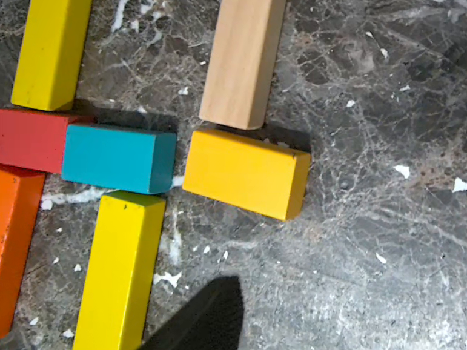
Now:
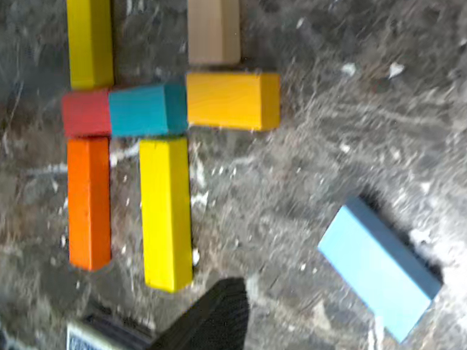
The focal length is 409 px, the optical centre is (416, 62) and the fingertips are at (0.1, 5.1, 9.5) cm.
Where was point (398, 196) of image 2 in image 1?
[438, 329]
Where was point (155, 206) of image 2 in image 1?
[112, 281]
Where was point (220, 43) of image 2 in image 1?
[249, 103]
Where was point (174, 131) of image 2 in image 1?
[153, 190]
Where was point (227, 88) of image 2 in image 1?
[250, 161]
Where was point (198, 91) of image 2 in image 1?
[209, 155]
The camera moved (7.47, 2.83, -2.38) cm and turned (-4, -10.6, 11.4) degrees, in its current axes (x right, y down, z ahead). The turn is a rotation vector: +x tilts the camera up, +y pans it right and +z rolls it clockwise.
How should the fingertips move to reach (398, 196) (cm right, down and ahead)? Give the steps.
Same point in image 1: (438, 329)
Lens distortion: small
With the camera's turn undone = (438, 329) rotated by (4, 10.6, -11.4) degrees = (563, 283)
Disparity in x = 563 − 398 = 165 px
Pixels from centre = 563 − 416 = 147 px
Depth = (focal length × move right − pixels from centre × move ahead) ÷ disparity = (409 × 7.47 − 147 × (-2.38)) ÷ 165 = (3055.23 − (-349.86)) ÷ 165 = 3405.09 ÷ 165 = 20.6 cm
Right of the camera ≈ -0.9 cm
Down from the camera ≈ 6.3 cm
Offset = (right, down, depth) − fingertips = (-0.9, 6.3, 20.6) − (0.1, 5.1, 9.5) = (-1.0, 1.2, 11.1) cm
Would closing now pinch that exact spot? no
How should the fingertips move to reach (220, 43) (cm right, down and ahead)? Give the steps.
Same point in image 1: (249, 103)
Lens distortion: small
With the camera's turn undone = (249, 103) rotated by (4, 10.6, -11.4) degrees = (340, 96)
Disparity in x = 340 − 220 = 120 px
Pixels from centre = 340 − 416 = -76 px
Depth = (focal length × move right − pixels from centre × move ahead) ÷ disparity = (409 × 7.47 − (-76) × (-2.38)) ÷ 120 = (3055.23 − 180.88) ÷ 120 = 2874.35 ÷ 120 = 24.0 cm
Right of the camera = (x − centre x) × depth ÷ focal length = (220 − 416) × 24.0 ÷ 409 = -11.5 cm
Down from the camera = (y − centre y) × depth ÷ focal length = (43 − 62) × 24.0 ÷ 409 = -1.1 cm
Offset = (right, down, depth) − fingertips = (-11.5, -1.1, 24.0) − (0.1, 5.1, 9.5) = (-11.6, -6.2, 14.5) cm
Would closing now pinch that exact spot? no
